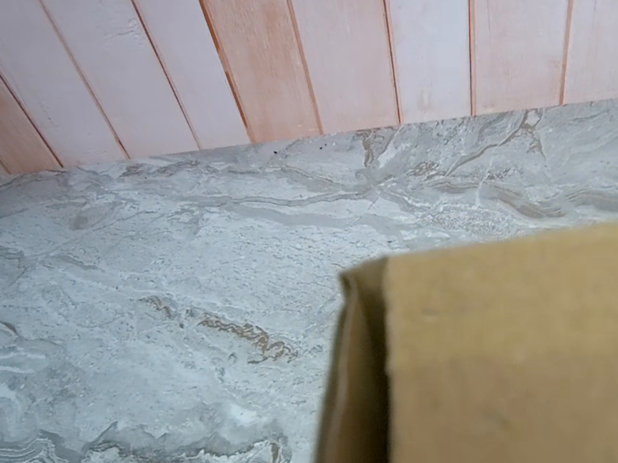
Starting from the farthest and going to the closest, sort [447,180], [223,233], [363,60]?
[363,60] > [223,233] > [447,180]

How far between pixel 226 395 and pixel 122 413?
5.5 centimetres

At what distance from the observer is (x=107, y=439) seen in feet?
0.82

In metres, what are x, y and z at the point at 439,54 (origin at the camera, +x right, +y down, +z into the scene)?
(0.109, -0.134, 0.393)

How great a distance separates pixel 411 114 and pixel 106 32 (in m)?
0.25

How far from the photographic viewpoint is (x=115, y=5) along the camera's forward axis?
0.43 meters

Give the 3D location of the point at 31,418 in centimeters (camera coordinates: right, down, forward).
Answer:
(-14.3, 9.6, 27.9)

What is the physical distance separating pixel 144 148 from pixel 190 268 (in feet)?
0.64

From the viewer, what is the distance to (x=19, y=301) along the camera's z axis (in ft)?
1.20

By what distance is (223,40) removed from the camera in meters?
0.43

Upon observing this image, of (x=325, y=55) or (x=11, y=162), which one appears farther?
(x=11, y=162)

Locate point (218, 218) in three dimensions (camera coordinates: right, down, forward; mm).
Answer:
(-62, -6, 380)

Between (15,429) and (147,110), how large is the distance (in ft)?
0.92

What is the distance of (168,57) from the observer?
447 mm

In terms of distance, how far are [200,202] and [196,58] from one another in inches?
4.58

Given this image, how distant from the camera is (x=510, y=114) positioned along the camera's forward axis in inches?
15.23

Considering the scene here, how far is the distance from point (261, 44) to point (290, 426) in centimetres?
30.2

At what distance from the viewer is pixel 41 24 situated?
17.93 inches

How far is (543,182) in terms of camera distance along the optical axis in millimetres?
308

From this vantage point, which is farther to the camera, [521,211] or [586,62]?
[586,62]

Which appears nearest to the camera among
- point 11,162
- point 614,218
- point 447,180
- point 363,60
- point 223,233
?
point 614,218

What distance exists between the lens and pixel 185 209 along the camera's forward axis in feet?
1.32
